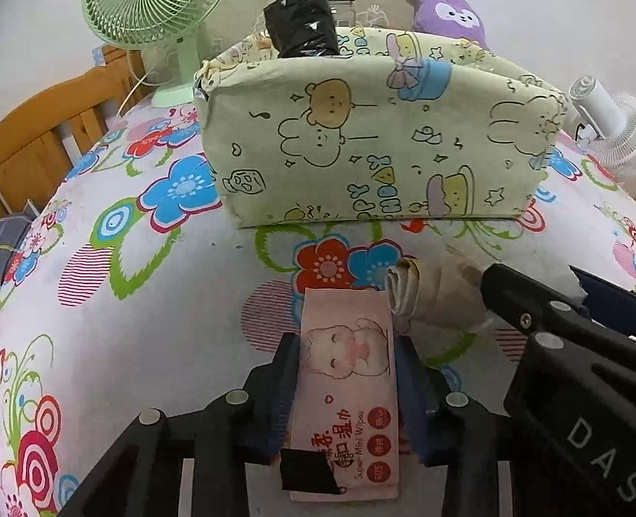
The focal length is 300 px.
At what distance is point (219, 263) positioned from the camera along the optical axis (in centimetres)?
16.5

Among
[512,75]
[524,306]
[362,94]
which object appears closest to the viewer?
[524,306]

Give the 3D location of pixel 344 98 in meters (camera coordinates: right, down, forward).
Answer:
(0.010, -0.068, 0.114)

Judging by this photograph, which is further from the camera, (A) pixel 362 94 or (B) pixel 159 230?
(B) pixel 159 230

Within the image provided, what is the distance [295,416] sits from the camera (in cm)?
10.1

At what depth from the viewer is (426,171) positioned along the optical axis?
145mm

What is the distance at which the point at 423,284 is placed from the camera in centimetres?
10.3

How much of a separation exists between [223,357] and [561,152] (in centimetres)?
39.8

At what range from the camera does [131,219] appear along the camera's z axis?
0.199 meters

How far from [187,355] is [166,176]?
6.76 inches

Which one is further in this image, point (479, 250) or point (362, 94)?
point (479, 250)

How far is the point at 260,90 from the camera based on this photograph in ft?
0.353

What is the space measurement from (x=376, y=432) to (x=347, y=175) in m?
0.118

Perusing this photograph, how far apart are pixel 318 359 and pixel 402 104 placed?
0.116 m

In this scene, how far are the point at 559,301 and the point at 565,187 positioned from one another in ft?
0.738

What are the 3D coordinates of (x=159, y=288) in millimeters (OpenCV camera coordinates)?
(-93, 17, 156)

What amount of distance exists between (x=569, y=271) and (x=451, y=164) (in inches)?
4.37

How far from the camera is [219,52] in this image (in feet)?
1.532

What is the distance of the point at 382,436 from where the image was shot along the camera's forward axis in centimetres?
9.4

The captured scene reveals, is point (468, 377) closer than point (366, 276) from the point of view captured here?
Yes

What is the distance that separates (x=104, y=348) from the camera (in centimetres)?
13.1

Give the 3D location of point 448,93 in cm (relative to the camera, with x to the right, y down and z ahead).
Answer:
(5.7, -7.5, 11.0)

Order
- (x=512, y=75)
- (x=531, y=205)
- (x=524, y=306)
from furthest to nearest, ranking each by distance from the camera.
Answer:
1. (x=531, y=205)
2. (x=512, y=75)
3. (x=524, y=306)
